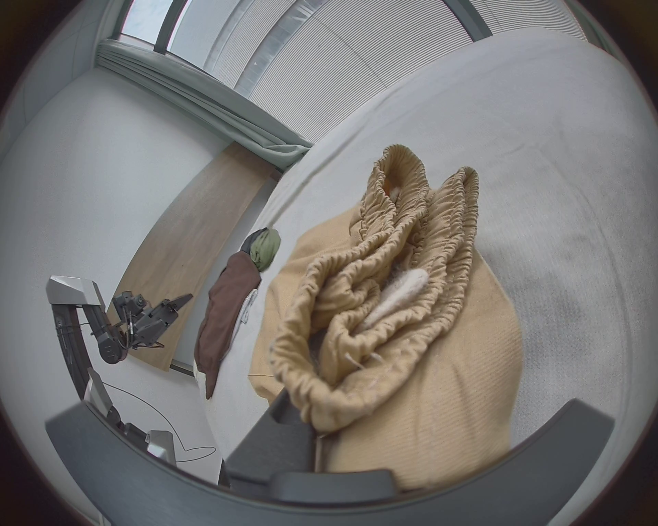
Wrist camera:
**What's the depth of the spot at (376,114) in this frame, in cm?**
About 45.7 centimetres

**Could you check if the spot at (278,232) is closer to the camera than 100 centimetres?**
Yes

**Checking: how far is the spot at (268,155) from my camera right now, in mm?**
About 1080 millimetres

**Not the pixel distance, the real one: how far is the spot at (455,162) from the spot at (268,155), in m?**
About 1.261 metres

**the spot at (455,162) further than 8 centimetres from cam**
Yes

